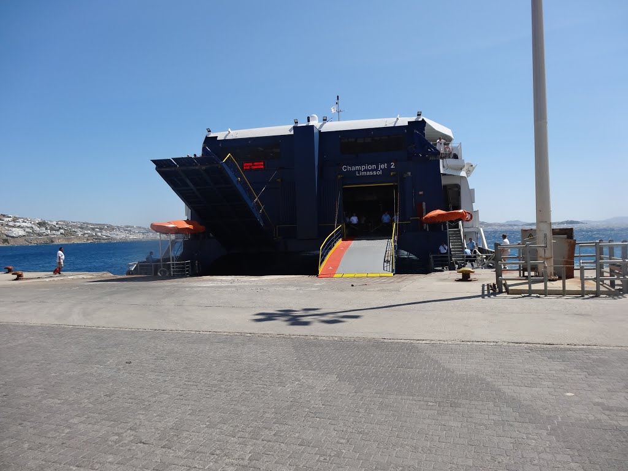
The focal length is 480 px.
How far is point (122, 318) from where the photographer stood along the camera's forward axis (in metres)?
10.4

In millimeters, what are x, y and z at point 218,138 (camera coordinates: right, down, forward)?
(-4997, -5094, 25156)

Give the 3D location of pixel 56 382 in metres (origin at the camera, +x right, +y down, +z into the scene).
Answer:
(-3.17, 1.81, 5.90)

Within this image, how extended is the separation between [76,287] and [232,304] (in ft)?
28.2

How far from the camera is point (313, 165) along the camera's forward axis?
2281 cm

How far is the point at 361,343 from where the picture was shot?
298 inches

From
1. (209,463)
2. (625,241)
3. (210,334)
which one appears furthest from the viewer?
(625,241)

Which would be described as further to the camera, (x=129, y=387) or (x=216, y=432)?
(x=129, y=387)

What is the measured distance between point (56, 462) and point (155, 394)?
1.56 metres

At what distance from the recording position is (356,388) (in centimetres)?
538

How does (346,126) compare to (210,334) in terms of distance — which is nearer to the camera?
(210,334)

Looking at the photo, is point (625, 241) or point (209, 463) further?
point (625, 241)

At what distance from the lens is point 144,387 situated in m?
5.62

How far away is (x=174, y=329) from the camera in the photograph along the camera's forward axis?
29.8ft

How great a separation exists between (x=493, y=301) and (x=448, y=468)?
827cm

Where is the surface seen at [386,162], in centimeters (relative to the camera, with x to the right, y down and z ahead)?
(354, -354, 2338)

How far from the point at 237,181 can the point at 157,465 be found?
16.2 metres

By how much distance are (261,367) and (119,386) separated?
175 centimetres

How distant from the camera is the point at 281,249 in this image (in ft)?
77.3

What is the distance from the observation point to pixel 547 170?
1261cm

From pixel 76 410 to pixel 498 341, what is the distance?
5735 millimetres

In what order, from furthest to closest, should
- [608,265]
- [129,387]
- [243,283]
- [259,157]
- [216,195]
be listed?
[259,157] → [216,195] → [243,283] → [608,265] → [129,387]

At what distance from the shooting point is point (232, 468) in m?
3.67
